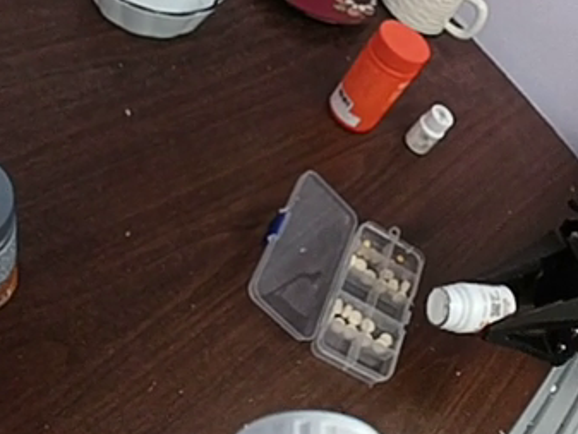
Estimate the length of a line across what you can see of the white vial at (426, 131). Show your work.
Real size ≈ 5.6 cm
Opposite edges: (409, 149), (448, 110)
Size in the image = √((448 - 409)² + (149 - 110)²) = 55 px
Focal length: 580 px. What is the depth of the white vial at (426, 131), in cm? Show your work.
Distance = focal length × real size / size in the image = 580 × 5.6 / 55 = 59.1 cm
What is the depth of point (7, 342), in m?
0.329
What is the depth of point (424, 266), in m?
0.510
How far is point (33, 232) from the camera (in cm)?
37.7
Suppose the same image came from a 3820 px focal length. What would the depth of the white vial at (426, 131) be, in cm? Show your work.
Distance = focal length × real size / size in the image = 3820 × 5.6 / 55 = 388.9 cm
